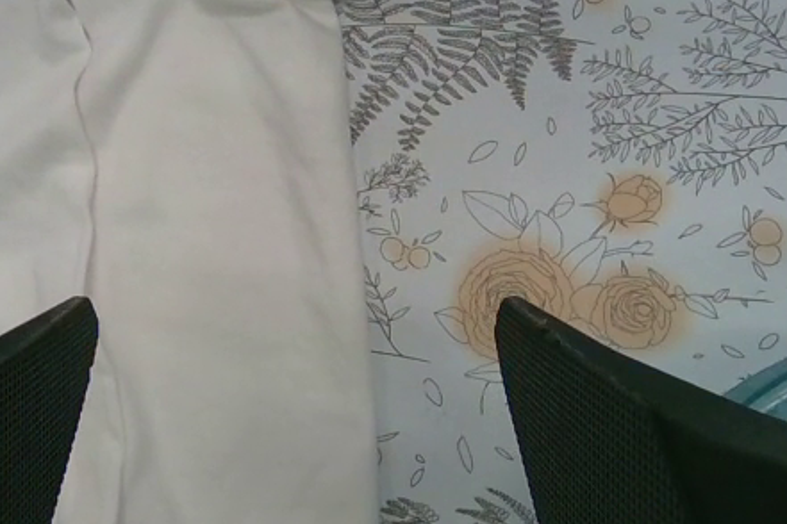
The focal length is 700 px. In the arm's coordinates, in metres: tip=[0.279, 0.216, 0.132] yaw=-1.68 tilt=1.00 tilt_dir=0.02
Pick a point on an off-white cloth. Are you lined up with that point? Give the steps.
Off-white cloth: at (95, 82)
Spot straight below the gripper: (360, 311)
Offset right in the image ~ -0.109 m
Offset up in the image ~ 0.094 m
Image right, in the arm's axes = (cos(yaw), sin(yaw)) = (cos(-1.68), sin(-1.68)) = (-0.109, -0.994)
Image up, in the arm's axes = (-sin(yaw), cos(yaw)) = (0.994, -0.109)
Move = offset right * image right + offset up * image up = -0.109 * (-0.109, -0.994) + 0.094 * (0.994, -0.109) = (0.105, 0.098) m
Target = tip + move = (0.279, 0.216) + (0.105, 0.098) = (0.384, 0.314) m
Length of the move = sqrt(0.105**2 + 0.098**2) = 0.144 m
Lined up (within 0.02 m)? 0.144 >= 0.02, so no
